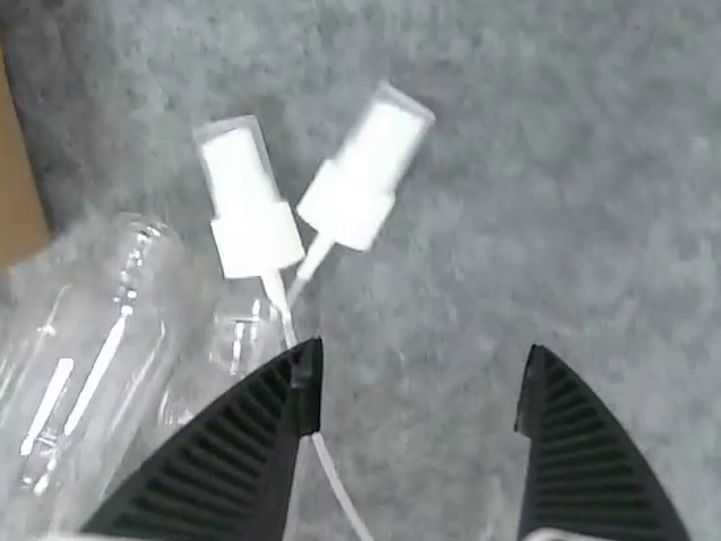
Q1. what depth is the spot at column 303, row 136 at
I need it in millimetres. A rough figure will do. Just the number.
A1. 179

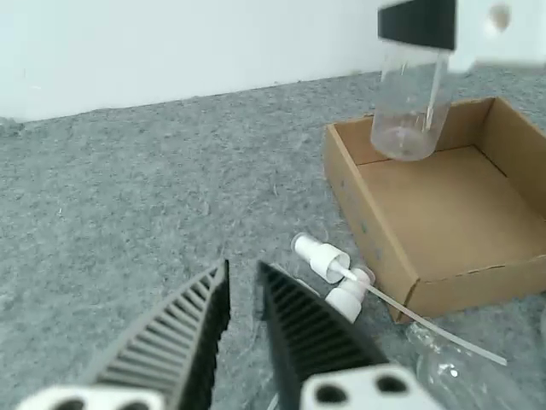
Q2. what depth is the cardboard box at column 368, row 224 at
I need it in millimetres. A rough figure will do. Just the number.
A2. 262

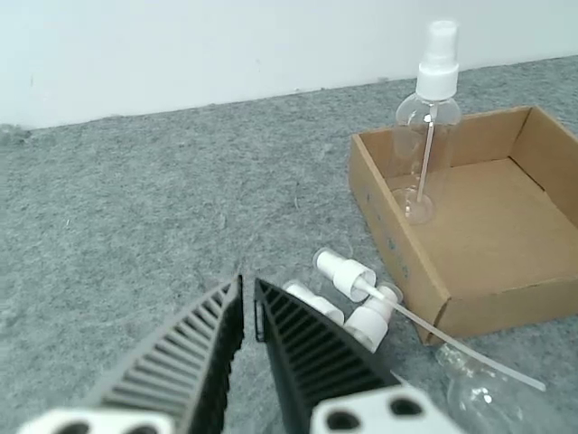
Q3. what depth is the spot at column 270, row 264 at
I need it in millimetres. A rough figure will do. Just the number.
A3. 299

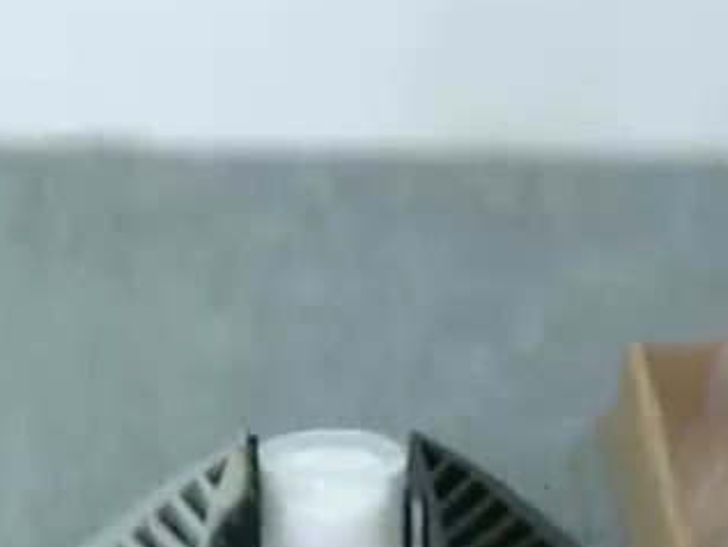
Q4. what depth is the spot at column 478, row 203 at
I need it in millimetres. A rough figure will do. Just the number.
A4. 612

